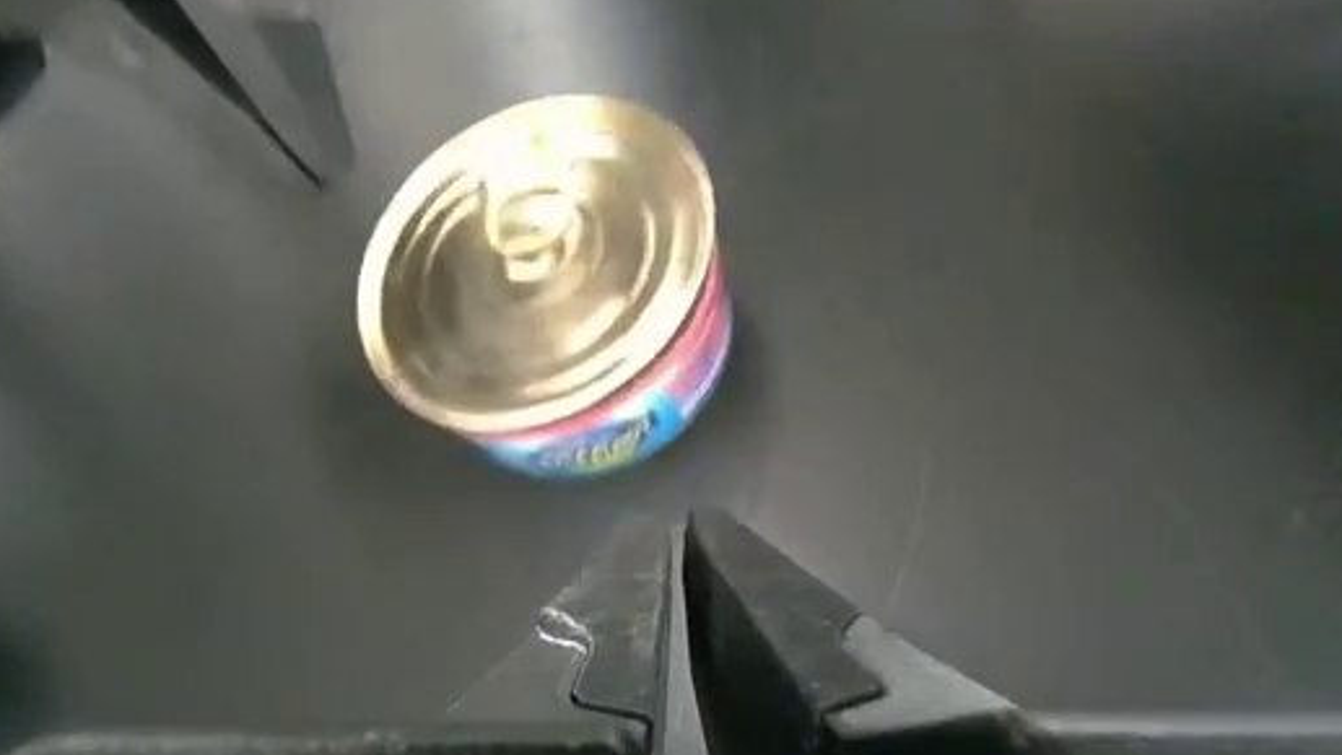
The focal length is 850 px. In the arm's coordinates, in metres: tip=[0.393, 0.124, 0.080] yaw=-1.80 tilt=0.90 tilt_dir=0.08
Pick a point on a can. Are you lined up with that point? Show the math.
Can: at (546, 310)
Where the gripper would land if it went straight down: (797, 665)
Error right in the picture ≈ -0.039 m
Error up in the picture ≈ 0.068 m
Picture right, in the arm's axes = (cos(yaw), sin(yaw)) = (cos(-1.80), sin(-1.80)) = (-0.227, -0.974)
Picture up, in the arm's axes = (-sin(yaw), cos(yaw)) = (0.974, -0.227)
Move = error right * picture right + error up * picture up = -0.039 * (-0.227, -0.974) + 0.068 * (0.974, -0.227) = (0.075, 0.023) m
Goal = tip + move = (0.393, 0.124) + (0.075, 0.023) = (0.468, 0.147) m
Distance to move = sqrt(0.075^2 + 0.023^2) = 0.078 m
Lined up (within 0.02 m)? 0.078 >= 0.02, so no
